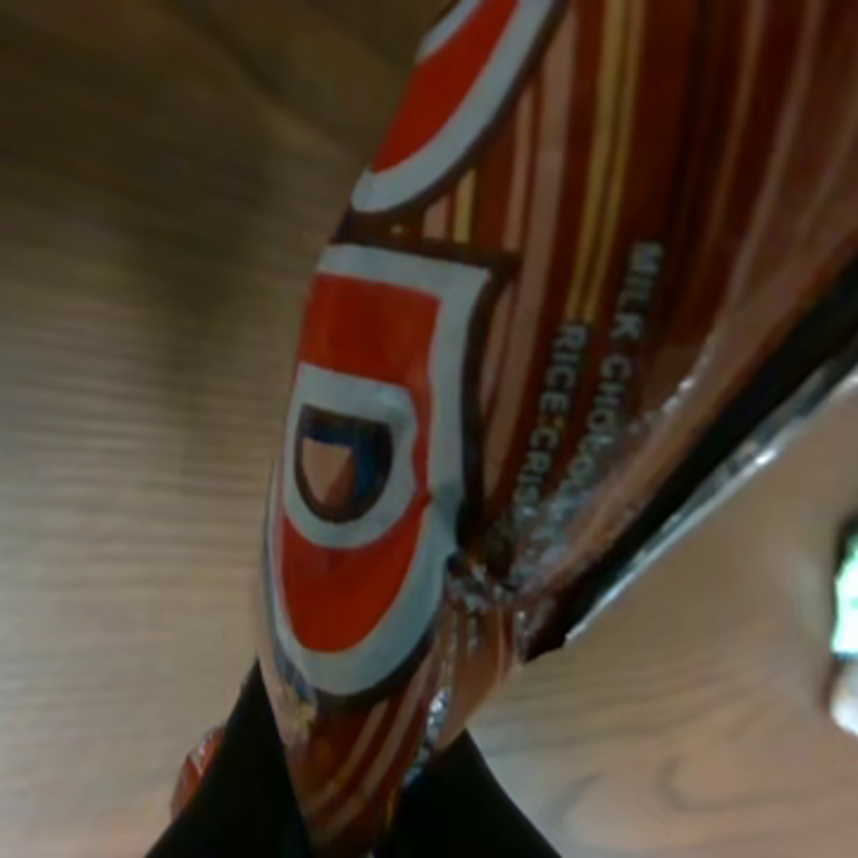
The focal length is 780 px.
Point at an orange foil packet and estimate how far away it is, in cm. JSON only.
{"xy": [649, 156], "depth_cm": 5.3}
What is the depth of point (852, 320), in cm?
5.4
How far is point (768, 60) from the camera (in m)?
0.049
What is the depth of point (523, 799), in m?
0.282
